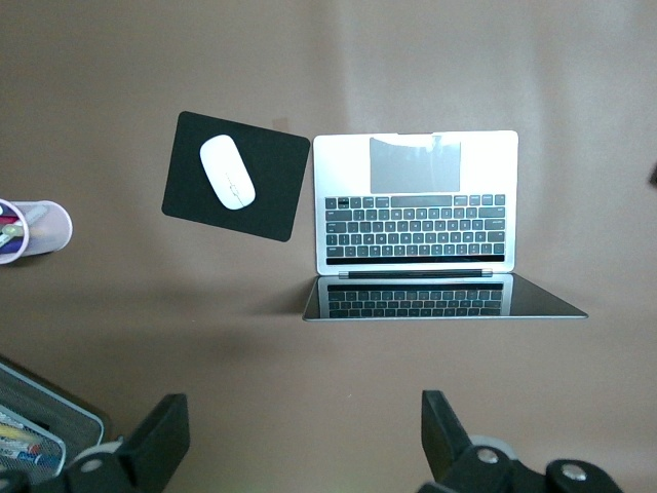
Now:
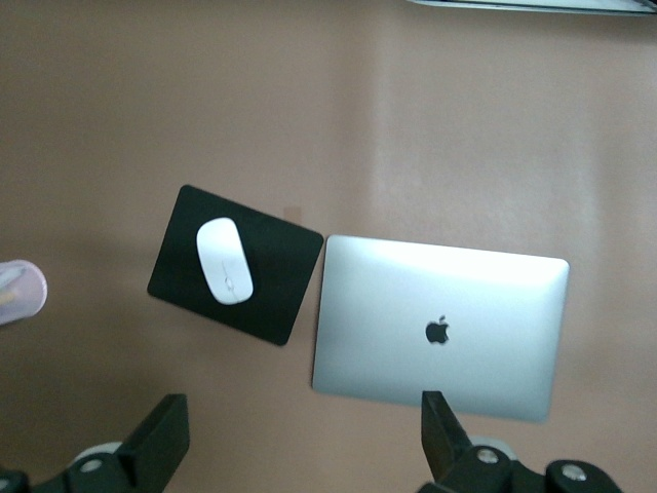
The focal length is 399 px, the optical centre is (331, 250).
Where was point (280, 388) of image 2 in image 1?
[290, 278]
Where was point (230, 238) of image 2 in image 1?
[229, 152]
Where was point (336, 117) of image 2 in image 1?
[307, 34]
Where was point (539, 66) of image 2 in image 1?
out of view
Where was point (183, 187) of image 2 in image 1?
[181, 114]
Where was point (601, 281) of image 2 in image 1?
[546, 147]
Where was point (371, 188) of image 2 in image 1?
[345, 92]
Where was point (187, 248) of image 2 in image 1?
[192, 166]
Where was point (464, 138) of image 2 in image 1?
[419, 38]
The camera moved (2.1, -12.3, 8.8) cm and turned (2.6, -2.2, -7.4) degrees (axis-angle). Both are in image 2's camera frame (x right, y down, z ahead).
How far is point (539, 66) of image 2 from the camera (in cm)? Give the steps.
Same point in image 1: out of view, so can't triangulate
Depth: about 48.5 cm
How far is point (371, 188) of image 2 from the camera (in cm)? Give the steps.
Same point in image 1: (345, 92)
Lens distortion: small
With the camera's turn undone = (345, 92) rotated by (-2.6, 2.2, 7.4) degrees = (379, 116)
Shift in y = 116 - 188 = -72 px
Pixels from centre = 116 - 250 = -134 px
Depth = (focal length * move down - pixels from centre * move ahead) / shift = (399 * (-12.3) - (-134) * 8.8) / (-72) = (-4907.7 - (-1179.2)) / (-72) = -3728.5 / (-72) = 51.8 cm
